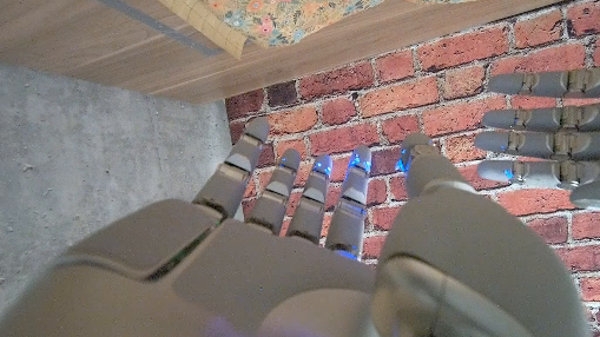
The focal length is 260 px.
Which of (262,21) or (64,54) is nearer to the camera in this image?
(262,21)

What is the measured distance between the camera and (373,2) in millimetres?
375

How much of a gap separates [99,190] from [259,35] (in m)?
0.381

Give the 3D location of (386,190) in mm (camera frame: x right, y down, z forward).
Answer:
(220, 52, 643)

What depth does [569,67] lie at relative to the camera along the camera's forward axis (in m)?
0.502

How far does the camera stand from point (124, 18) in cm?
34.6

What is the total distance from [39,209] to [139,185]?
0.536ft

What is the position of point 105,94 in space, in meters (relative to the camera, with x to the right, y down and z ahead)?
(-0.364, -0.128, 0.538)

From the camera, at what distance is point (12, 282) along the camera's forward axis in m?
0.378

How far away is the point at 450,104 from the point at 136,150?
0.694 meters

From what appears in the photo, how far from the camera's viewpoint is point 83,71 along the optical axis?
0.464 metres

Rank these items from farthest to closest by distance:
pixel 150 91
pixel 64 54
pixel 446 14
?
pixel 150 91, pixel 446 14, pixel 64 54

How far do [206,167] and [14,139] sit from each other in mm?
390

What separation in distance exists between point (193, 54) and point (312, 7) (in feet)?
0.758

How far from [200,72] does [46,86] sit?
0.228 m

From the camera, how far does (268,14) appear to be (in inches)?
13.66

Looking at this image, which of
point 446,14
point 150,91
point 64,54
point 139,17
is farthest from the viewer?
point 150,91

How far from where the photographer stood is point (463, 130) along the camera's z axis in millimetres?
574

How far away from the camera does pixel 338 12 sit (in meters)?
0.375

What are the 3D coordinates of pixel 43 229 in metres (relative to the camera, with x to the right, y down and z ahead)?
(-0.370, 0.083, 0.418)

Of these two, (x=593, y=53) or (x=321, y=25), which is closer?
(x=321, y=25)

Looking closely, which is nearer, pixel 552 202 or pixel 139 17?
pixel 139 17

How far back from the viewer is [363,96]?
64.3cm
